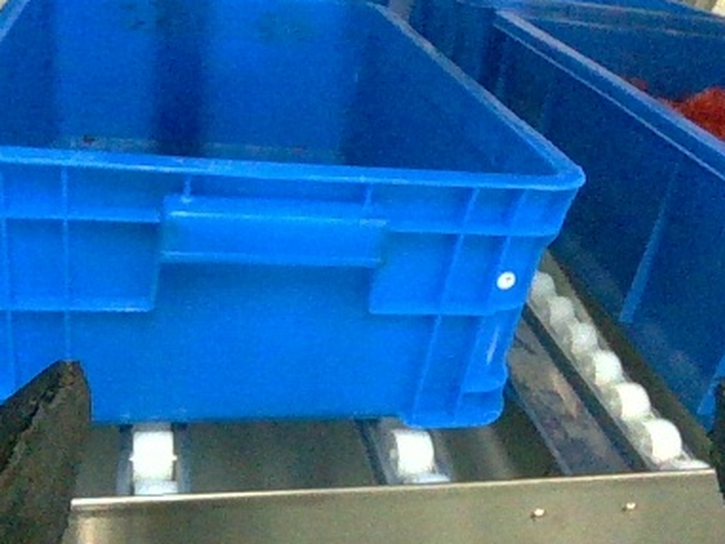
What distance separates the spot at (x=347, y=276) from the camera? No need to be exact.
Roughly 38 centimeters.
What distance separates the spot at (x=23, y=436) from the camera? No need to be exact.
Roughly 8 centimeters.
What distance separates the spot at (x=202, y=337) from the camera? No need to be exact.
Roughly 38 centimeters.
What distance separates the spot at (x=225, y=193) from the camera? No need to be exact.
Roughly 33 centimeters.
